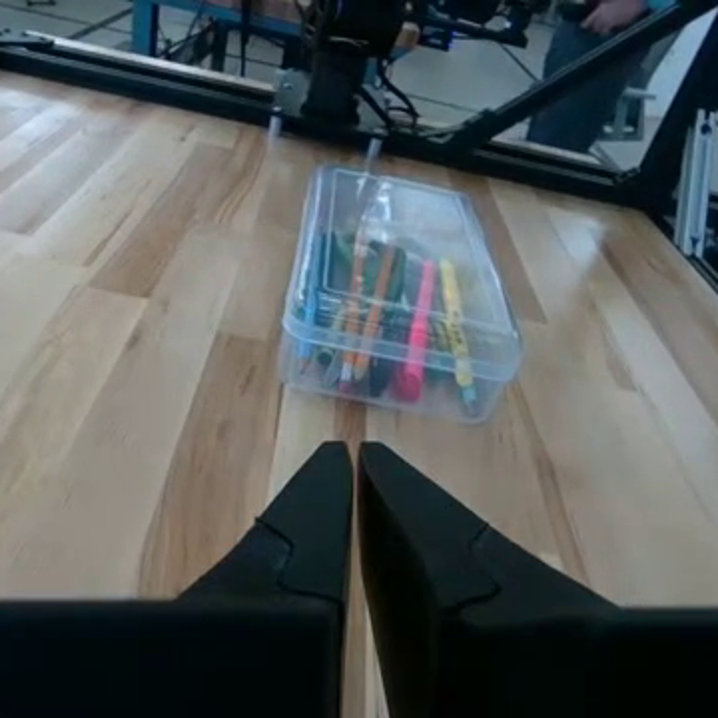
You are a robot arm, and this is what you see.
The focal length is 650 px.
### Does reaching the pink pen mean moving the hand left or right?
Measured against the claw, the pink pen lies right.

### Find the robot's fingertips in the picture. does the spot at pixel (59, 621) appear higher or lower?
The spot at pixel (59, 621) is lower in the picture.

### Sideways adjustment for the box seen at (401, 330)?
Lining my fingers up with the box takes a sideways move of 1.5in right.

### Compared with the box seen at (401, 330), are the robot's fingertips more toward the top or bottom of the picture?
The robot's fingertips are closer to the bottom edge than the box seen at (401, 330).

